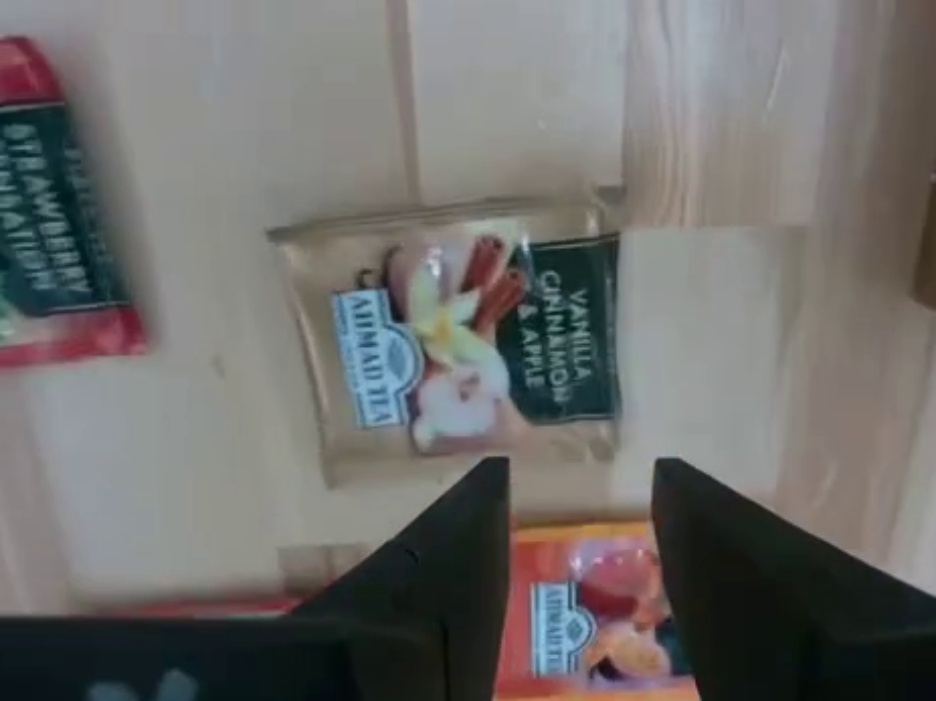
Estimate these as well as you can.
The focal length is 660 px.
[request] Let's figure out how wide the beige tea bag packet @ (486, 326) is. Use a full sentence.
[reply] Width-wise, the beige tea bag packet @ (486, 326) comes in at 71 millimeters.
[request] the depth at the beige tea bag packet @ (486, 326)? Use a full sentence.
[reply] The camera is separated from the beige tea bag packet @ (486, 326) by 148 millimeters.
